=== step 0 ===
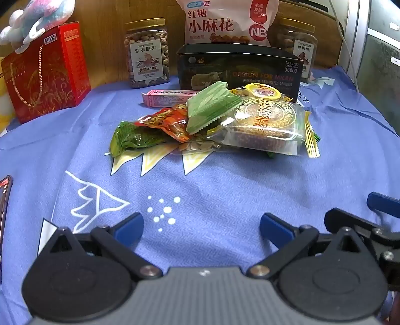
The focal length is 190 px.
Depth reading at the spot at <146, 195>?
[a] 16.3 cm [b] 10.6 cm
a
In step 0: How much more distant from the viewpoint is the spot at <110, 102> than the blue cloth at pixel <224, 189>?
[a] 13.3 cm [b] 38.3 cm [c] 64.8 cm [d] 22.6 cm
a
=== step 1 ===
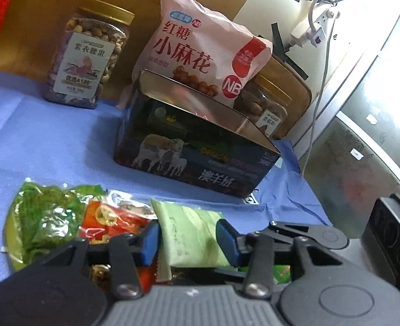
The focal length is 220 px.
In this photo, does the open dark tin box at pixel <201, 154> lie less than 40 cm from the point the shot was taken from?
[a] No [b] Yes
b
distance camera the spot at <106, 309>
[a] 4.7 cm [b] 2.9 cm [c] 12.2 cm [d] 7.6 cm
a
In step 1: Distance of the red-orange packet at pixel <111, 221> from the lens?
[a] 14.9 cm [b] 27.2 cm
a
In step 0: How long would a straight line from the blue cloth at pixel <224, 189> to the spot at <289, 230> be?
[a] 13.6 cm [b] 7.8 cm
b
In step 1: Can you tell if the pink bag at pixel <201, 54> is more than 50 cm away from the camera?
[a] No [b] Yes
a
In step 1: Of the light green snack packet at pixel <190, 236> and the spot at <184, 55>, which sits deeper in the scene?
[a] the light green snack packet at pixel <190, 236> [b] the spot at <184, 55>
b
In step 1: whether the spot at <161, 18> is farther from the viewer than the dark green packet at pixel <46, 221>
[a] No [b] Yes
b
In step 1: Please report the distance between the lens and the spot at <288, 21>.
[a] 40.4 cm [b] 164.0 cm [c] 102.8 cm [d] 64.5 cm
a
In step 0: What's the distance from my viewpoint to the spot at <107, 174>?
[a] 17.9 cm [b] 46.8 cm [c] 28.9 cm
a
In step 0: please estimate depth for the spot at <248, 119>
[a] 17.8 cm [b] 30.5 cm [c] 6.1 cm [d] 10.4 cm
a
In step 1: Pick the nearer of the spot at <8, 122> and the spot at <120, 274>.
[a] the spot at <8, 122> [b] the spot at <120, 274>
b
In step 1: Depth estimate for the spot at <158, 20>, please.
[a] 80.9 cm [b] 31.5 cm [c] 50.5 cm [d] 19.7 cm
b
